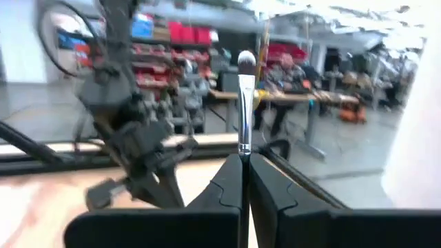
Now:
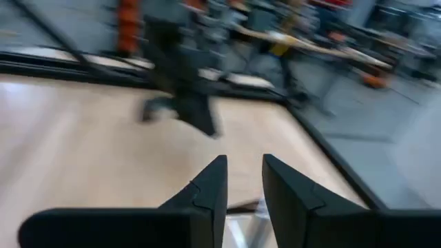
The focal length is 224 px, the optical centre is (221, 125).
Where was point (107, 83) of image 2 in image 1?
[68, 169]
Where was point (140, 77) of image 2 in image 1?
[106, 155]
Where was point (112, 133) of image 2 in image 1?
hidden
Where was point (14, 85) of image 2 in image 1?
out of view
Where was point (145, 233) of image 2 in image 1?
on the gripper
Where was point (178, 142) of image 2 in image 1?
hidden
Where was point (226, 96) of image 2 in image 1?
[201, 158]
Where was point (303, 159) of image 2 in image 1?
hidden
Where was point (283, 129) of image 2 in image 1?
hidden
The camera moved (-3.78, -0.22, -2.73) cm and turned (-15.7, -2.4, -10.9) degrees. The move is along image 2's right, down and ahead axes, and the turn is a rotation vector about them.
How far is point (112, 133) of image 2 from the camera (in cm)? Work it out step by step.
In image 1: hidden, so can't triangulate
Depth ~ 36.5 cm
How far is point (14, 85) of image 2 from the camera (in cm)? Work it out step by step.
In image 1: out of view, so can't triangulate
Depth ~ 40.1 cm
